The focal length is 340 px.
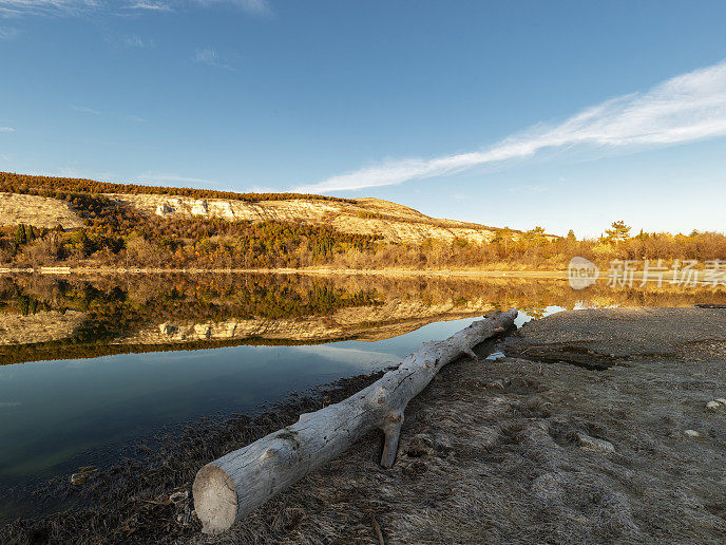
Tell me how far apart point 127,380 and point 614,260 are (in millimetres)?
73506

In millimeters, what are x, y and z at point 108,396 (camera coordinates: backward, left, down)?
(-8567, 6110, 2997)

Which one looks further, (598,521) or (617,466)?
(617,466)

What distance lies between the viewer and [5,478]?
529 centimetres

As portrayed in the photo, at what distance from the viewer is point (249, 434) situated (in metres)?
6.22

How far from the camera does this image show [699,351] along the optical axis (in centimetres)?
1079

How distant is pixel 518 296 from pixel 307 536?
105 feet

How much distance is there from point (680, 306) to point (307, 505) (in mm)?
28690

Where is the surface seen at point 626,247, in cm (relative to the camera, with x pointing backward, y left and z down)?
(-6394, -5127, -474)

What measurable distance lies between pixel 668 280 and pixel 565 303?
3461 centimetres

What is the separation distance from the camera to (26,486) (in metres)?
5.09

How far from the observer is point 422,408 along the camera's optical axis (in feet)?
22.3

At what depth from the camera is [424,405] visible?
7.01m

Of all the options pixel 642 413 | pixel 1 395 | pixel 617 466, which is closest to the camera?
pixel 617 466

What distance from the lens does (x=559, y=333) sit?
14128 millimetres

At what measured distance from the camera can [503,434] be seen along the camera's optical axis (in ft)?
18.4

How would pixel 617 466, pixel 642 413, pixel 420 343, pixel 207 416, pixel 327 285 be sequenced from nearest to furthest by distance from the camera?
pixel 617 466 < pixel 642 413 < pixel 207 416 < pixel 420 343 < pixel 327 285

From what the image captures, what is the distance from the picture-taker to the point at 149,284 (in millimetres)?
46476

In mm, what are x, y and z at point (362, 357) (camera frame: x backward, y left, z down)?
(-11965, -11, 2982)

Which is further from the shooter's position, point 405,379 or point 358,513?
point 405,379

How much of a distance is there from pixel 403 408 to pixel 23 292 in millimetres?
43840

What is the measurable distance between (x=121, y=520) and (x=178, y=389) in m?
5.32
